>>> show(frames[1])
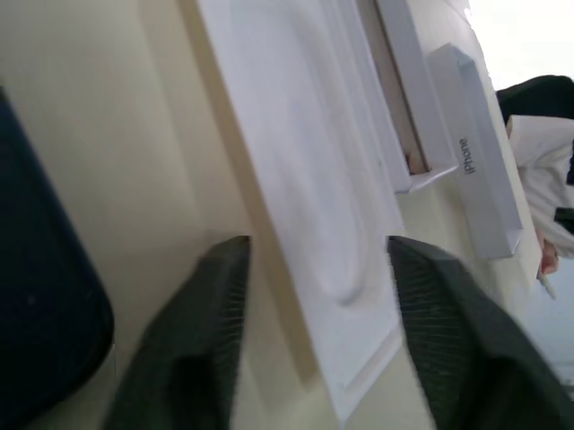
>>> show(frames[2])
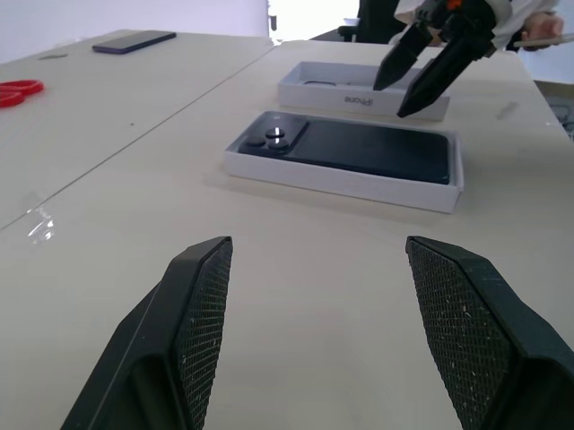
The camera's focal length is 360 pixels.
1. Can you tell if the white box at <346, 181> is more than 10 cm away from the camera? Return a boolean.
True
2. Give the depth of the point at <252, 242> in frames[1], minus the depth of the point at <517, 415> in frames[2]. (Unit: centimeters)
4.9 cm
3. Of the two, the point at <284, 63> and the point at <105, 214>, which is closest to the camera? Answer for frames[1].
The point at <105, 214>
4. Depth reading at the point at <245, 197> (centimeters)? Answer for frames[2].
Roughly 26.7 cm
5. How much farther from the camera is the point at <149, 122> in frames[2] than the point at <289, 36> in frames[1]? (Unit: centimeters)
23.2 cm
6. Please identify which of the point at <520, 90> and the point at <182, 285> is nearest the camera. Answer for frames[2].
The point at <182, 285>
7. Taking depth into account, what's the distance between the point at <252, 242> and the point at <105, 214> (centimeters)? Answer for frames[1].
Roughly 4.3 cm
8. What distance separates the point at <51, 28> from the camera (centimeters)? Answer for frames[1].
Roughly 7.9 cm
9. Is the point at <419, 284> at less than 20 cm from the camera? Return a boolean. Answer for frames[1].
True
